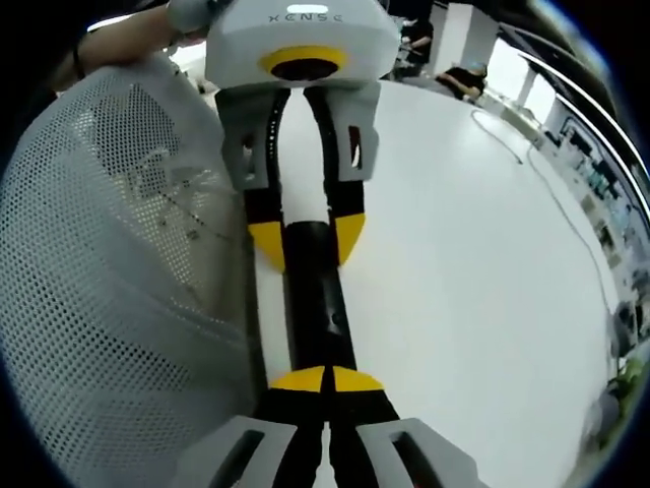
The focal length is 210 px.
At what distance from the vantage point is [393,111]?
0.362m

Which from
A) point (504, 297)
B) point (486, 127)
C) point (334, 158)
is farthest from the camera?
point (486, 127)

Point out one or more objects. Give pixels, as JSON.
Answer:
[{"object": "white mesh basket", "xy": [112, 285]}]

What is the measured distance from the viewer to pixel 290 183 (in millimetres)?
223

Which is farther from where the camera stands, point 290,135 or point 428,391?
point 290,135

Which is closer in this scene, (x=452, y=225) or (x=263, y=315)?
(x=263, y=315)

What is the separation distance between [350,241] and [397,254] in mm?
57

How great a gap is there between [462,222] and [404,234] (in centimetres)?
8.8

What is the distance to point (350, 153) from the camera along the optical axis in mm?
117

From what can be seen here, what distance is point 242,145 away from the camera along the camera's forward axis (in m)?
0.106

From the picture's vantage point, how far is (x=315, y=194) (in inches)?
8.48

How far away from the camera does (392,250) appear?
0.615ft

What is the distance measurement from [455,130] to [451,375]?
493mm

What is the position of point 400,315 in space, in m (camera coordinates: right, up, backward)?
(0.059, -0.044, -0.159)

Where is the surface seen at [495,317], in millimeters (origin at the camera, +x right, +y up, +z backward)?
(167, -57, -157)

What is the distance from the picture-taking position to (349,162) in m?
0.120

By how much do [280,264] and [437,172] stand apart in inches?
9.82

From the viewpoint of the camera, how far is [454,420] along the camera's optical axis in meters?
0.113
